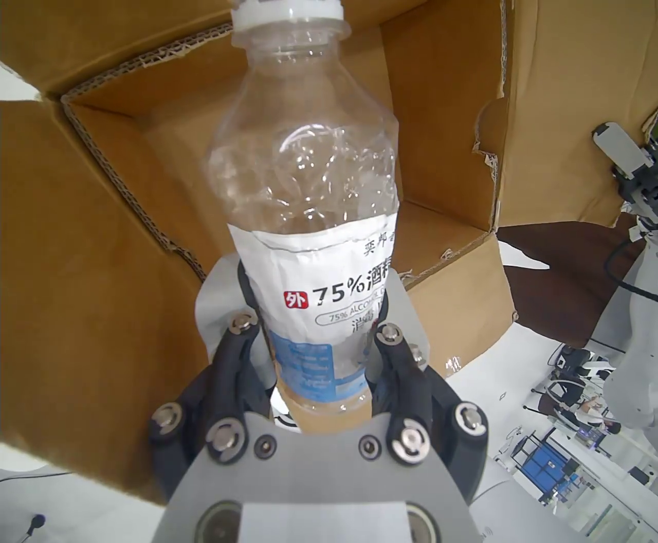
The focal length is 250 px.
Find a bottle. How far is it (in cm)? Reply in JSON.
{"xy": [300, 163], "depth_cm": 6.3}
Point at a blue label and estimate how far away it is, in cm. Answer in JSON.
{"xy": [307, 364], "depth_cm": 10.2}
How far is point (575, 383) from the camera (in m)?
3.379
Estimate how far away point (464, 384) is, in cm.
243.9
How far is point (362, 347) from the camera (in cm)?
10.2
